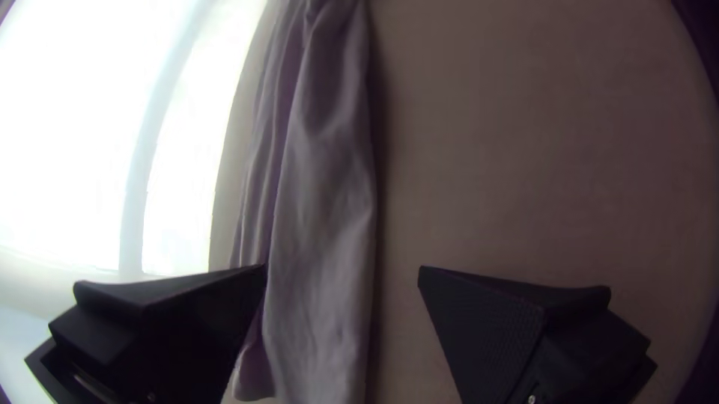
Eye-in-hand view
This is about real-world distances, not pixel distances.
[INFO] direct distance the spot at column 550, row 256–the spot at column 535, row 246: 0.009 m
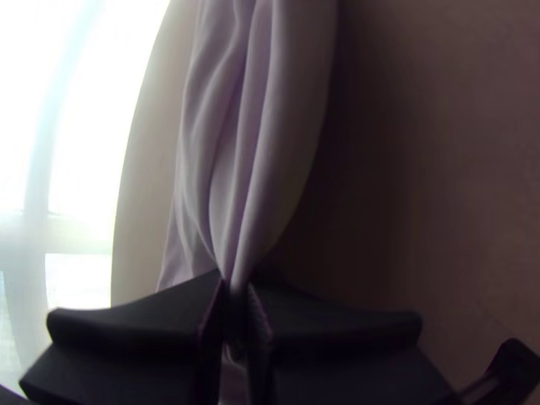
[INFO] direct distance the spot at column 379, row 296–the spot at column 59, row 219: 0.541 m
